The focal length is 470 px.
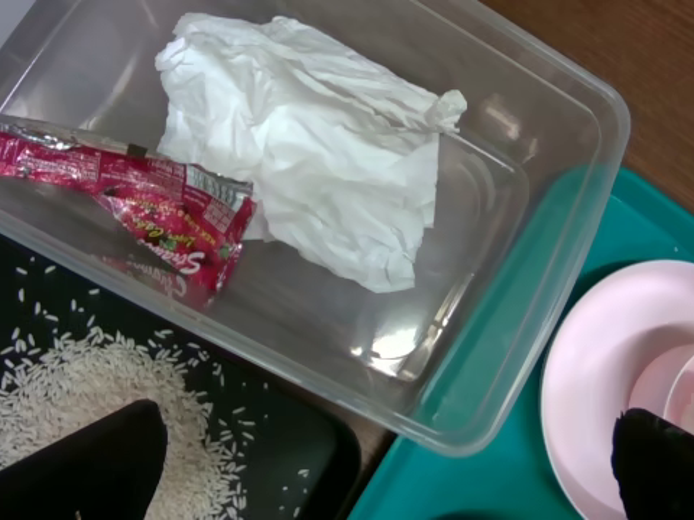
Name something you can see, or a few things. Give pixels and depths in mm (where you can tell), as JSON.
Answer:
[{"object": "red sauce packet", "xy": [132, 204], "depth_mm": 270}, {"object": "white napkin", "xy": [311, 145], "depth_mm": 276}, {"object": "clear tub", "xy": [535, 189]}]

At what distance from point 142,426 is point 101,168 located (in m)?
0.204

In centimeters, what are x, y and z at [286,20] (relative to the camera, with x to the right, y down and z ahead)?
(-3.2, -13.1, 26.0)

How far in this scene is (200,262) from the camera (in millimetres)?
272

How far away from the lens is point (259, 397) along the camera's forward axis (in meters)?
0.282

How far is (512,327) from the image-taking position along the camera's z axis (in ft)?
0.726

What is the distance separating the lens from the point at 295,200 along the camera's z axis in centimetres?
26.0

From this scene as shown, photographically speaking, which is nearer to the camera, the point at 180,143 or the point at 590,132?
the point at 590,132

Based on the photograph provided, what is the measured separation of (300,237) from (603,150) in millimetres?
158

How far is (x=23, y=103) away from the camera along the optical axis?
0.944ft

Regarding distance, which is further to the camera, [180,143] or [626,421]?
[180,143]

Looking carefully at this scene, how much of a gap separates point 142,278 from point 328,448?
0.146 metres

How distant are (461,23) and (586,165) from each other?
0.091 metres

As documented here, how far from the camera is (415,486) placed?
0.282 m

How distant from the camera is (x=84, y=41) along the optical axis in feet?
0.973

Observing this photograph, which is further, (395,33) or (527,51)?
(395,33)

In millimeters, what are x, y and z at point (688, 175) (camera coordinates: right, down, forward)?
(254, -63, 324)

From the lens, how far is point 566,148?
248 millimetres
